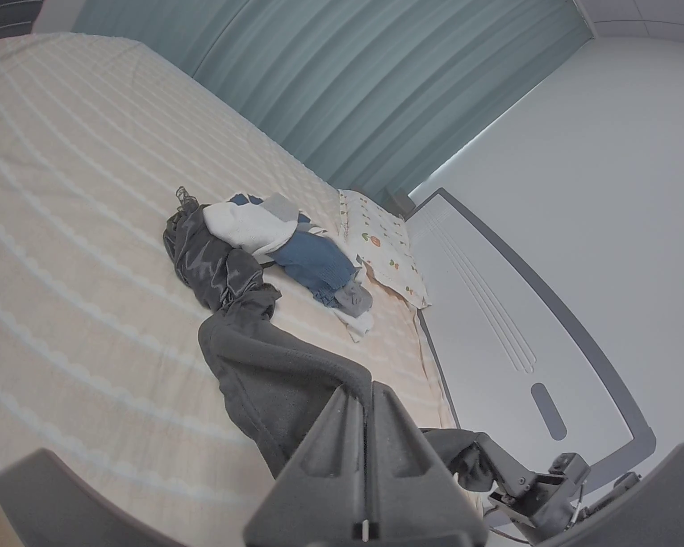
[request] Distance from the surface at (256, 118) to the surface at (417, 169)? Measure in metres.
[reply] 1.164 metres
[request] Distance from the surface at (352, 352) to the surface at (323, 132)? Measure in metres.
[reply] 1.403 metres
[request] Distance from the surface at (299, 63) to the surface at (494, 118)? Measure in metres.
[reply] 1.369 metres
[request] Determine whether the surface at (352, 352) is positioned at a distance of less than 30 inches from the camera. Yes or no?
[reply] Yes
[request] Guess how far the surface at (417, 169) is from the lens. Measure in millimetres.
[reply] 1535 millimetres
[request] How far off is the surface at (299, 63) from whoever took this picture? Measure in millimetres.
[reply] 1090 millimetres
